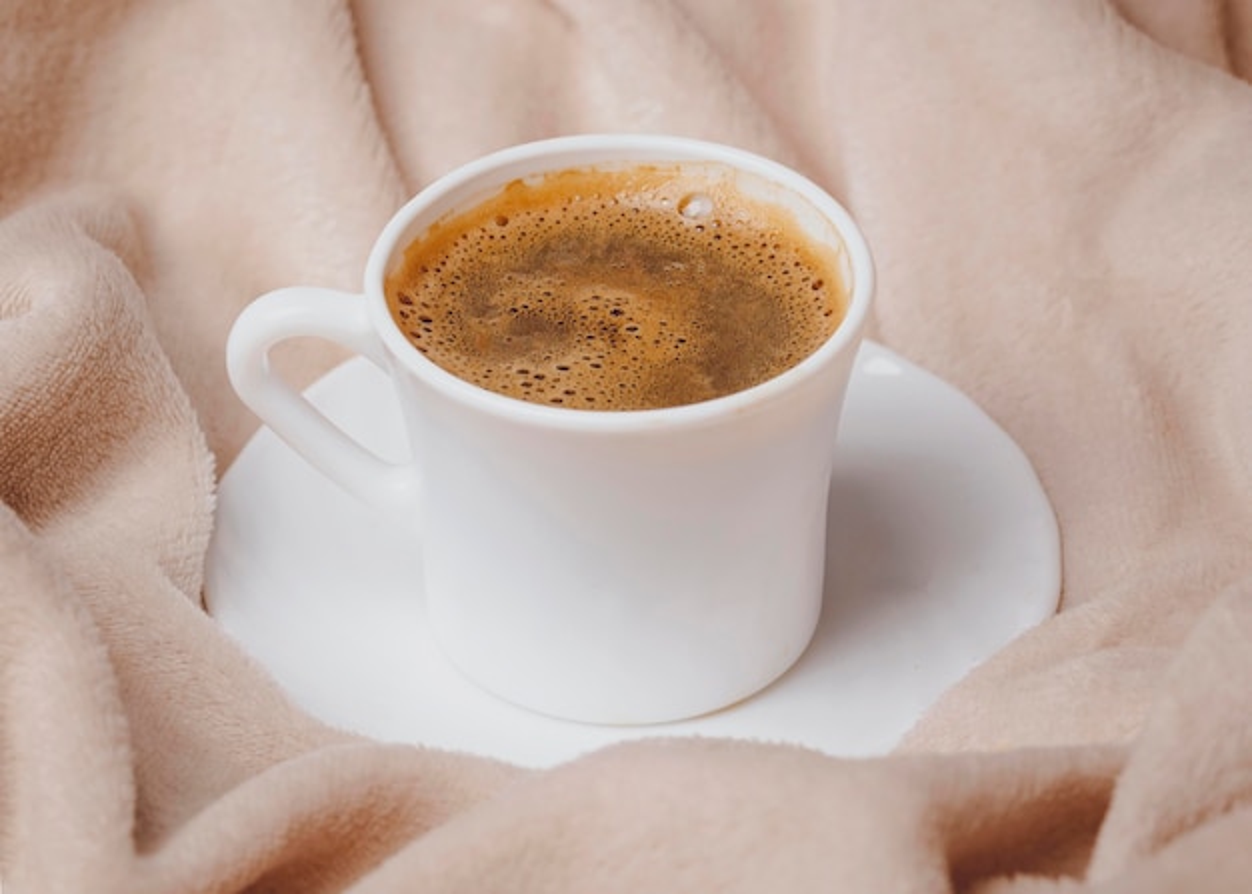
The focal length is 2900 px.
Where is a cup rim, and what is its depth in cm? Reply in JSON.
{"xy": [621, 155], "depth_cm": 42.3}
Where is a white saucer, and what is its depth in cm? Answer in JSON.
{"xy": [867, 651], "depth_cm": 41.2}
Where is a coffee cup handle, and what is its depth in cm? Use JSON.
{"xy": [295, 405], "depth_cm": 41.2}
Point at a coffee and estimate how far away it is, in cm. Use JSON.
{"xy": [619, 289], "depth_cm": 41.6}
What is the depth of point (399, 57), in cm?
50.5
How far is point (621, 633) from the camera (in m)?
0.394
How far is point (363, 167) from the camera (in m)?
0.492
